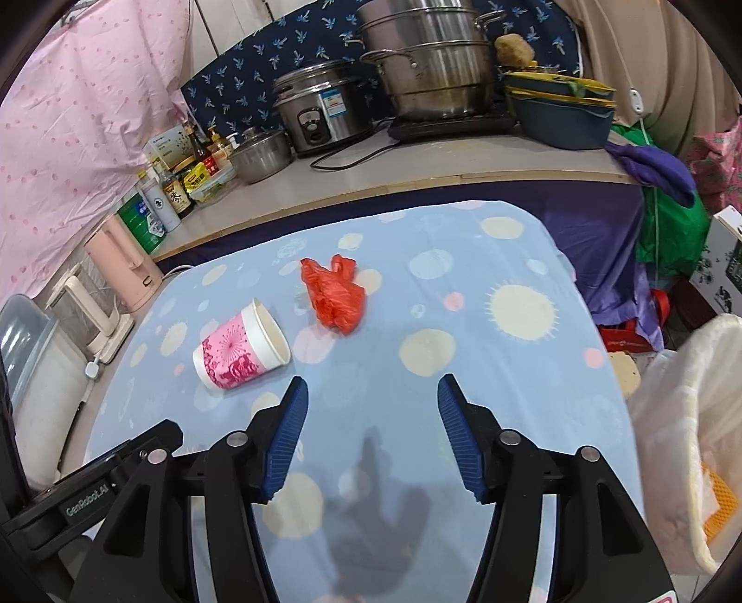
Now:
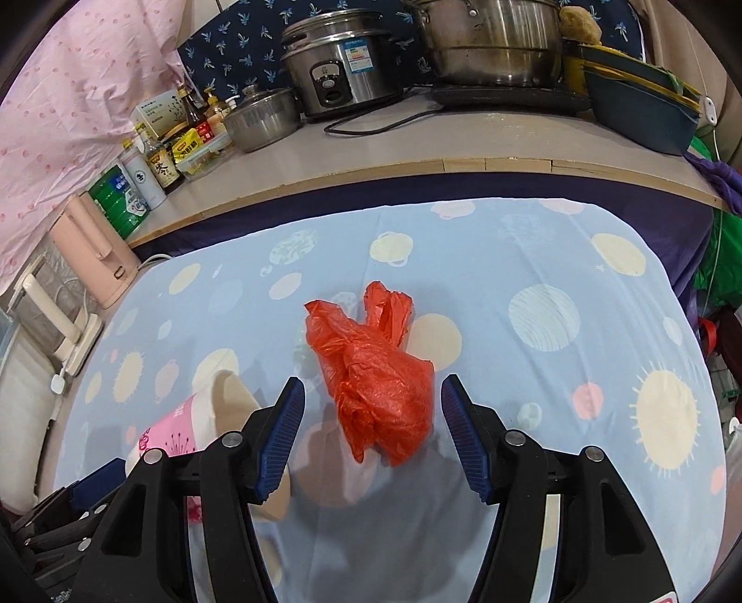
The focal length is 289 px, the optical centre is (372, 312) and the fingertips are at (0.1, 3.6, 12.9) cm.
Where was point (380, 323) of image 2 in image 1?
[339, 270]
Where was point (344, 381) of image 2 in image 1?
[319, 292]
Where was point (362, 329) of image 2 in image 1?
[327, 271]
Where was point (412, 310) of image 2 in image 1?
[356, 267]
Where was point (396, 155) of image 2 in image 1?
[365, 182]
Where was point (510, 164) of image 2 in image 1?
[431, 182]
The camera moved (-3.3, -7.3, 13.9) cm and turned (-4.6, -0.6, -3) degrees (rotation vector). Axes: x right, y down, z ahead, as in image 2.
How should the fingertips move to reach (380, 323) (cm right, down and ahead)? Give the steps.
Match in image 1: (339, 270)
Lens distortion: small
Without the rotation = (339, 270) rotated by (4.6, 0.6, 3) degrees = (344, 244)
Shift in y = 244 − 323 = -79 px
Pixels from centre = 244 − 312 = -68 px
Depth = (focal length × move down − pixels from centre × move ahead) ÷ shift = (289 × (-7.3) − (-68) × 13.9) ÷ (-79) = (-2109.7 − (-945.2)) ÷ (-79) = -1164.5 ÷ (-79) = 14.7 cm
Right of the camera = (x − centre x) × depth ÷ focal length = (380 − 372) × 14.7 ÷ 289 = 0.4 cm
Down from the camera = (y − centre y) × depth ÷ focal length = (323 − 312) × 14.7 ÷ 289 = 0.6 cm
Offset = (right, down, depth) − fingertips = (0.4, 0.6, 14.7) − (0.1, 3.6, 12.9) = (0.3, -3.0, 1.8) cm
Between the fingers? no
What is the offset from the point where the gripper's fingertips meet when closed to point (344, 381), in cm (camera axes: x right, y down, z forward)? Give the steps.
Match in image 1: (319, 292)
Lens distortion: small
Without the rotation = (319, 292) rotated by (4.6, 0.6, 3) degrees = (323, 266)
Shift in y = 266 − 381 = -115 px
Pixels from centre = 266 − 312 = -46 px
Depth = (focal length × move down − pixels from centre × move ahead) ÷ shift = (289 × (-7.3) − (-46) × 13.9) ÷ (-115) = (-2109.7 − (-639.4)) ÷ (-115) = -1470.3 ÷ (-115) = 12.8 cm
Right of the camera ≈ -1.3 cm
Down from the camera ≈ 3.2 cm
Offset = (right, down, depth) − fingertips = (-1.3, 3.2, 12.8) − (0.1, 3.6, 12.9) = (-1.4, -0.4, -0.1) cm
Between the fingers? yes
